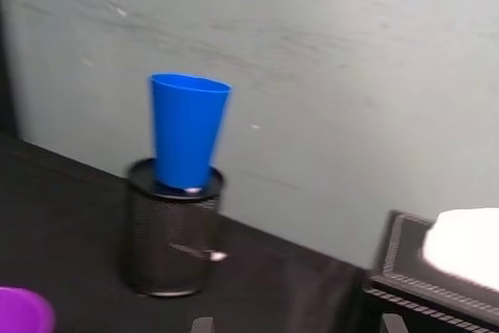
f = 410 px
Input: Tell me if the blue cup would slide into a 20 millimetres opening without touching the sides.
A. No B. Yes
Output: A.
Input: I need the length of the blue cup.
A. 95 millimetres B. 279 millimetres C. 163 millimetres D. 56 millimetres
Output: A.
